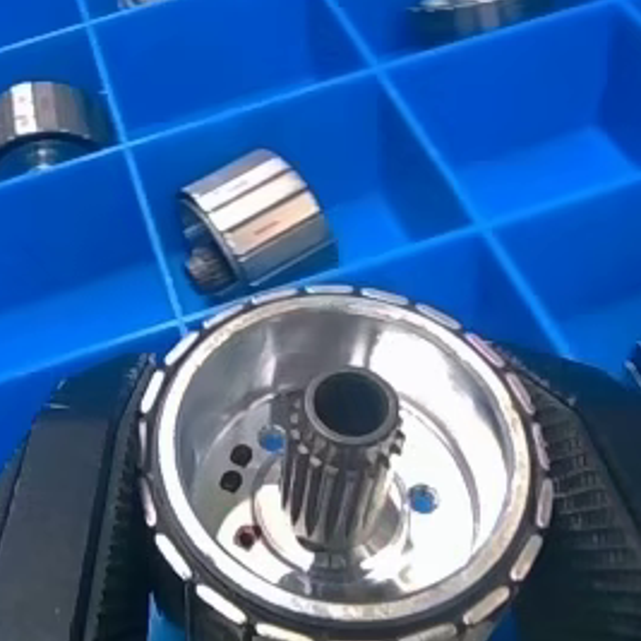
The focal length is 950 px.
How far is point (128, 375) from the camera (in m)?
0.089
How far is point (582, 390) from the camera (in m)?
0.082
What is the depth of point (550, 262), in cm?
18.0
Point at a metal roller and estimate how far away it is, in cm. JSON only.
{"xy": [349, 493], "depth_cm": 7.3}
